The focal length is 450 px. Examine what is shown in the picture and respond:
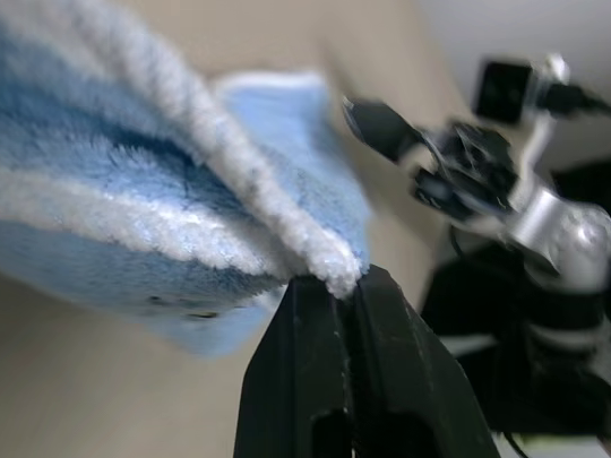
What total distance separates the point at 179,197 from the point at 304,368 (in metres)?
0.035

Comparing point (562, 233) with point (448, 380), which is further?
point (562, 233)

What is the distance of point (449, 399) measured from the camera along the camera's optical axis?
2.45 inches

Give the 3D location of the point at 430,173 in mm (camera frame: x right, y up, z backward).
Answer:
(81, 36, -294)

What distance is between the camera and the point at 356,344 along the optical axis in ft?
0.233

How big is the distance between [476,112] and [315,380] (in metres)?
0.295

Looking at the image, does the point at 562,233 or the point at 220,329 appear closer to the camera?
the point at 220,329

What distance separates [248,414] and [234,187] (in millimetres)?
37

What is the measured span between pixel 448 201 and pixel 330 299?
23.9cm

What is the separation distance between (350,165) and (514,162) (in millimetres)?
121

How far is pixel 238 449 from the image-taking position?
0.060m

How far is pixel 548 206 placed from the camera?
13.36 inches

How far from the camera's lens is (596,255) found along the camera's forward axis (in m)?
0.345

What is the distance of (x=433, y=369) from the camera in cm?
6.5

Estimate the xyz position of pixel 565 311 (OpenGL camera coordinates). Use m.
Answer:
(0.215, -0.069, -0.373)

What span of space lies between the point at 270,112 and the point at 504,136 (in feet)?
0.505

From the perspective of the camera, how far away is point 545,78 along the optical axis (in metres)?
0.282

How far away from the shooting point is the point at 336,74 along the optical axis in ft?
1.292

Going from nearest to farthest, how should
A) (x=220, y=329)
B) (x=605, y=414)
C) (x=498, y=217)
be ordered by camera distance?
(x=220, y=329), (x=498, y=217), (x=605, y=414)

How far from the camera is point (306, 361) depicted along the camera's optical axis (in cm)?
6.4

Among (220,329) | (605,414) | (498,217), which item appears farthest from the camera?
(605,414)

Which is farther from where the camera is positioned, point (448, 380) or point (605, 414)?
point (605, 414)

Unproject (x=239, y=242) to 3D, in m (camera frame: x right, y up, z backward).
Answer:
(-0.012, -0.002, -0.078)
